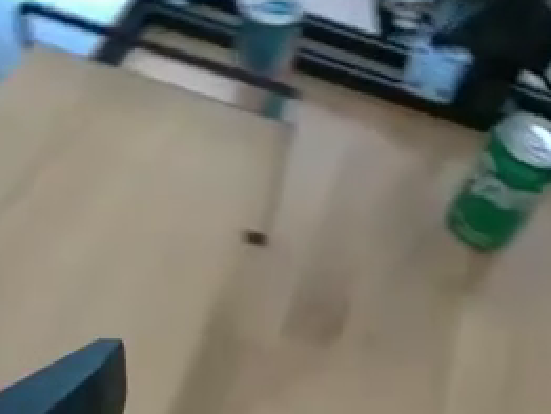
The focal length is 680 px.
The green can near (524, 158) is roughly 5.7 cm across.
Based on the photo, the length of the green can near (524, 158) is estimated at 12.8 cm.
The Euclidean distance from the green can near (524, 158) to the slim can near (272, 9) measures 23.9 cm.
